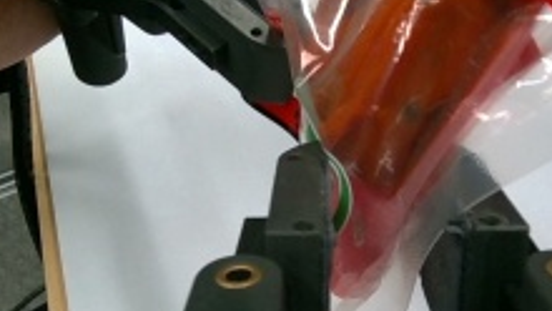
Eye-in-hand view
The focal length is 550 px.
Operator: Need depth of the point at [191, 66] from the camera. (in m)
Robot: 0.393 metres
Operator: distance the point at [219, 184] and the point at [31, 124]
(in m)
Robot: 0.165 metres
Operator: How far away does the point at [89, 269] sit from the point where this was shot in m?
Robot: 0.288 metres
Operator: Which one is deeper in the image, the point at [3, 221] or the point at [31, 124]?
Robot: the point at [3, 221]
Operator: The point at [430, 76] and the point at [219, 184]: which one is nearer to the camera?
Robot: the point at [430, 76]
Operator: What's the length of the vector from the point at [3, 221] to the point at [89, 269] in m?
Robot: 1.131 metres
